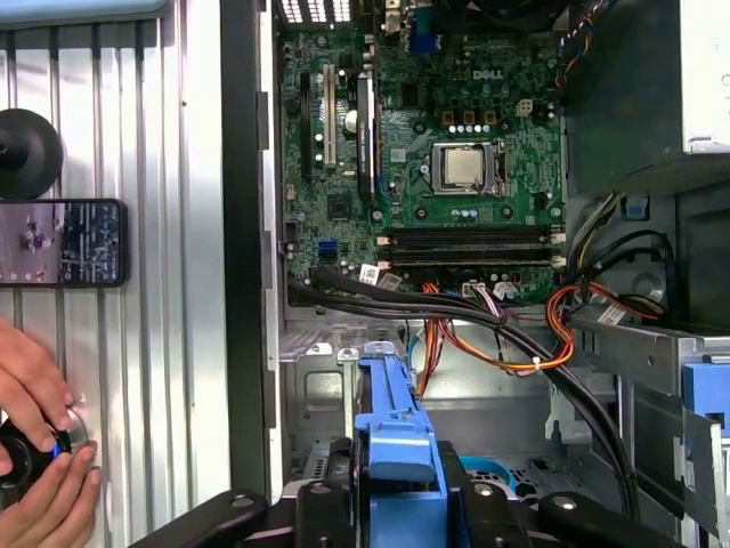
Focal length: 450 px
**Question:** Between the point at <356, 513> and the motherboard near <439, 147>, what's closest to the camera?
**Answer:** The point at <356, 513>.

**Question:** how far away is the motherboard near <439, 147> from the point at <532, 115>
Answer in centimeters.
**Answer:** 8.8 cm.

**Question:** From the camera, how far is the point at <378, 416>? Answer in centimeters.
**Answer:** 16.0 cm.

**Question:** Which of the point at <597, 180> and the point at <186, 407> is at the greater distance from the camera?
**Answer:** The point at <186, 407>.

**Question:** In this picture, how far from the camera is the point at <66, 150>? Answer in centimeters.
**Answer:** 41.2 cm.

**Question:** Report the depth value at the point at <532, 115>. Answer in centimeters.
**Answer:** 39.4 cm.

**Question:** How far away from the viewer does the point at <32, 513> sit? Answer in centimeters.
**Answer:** 35.8 cm.

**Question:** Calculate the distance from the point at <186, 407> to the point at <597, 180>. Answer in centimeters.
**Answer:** 40.4 cm.

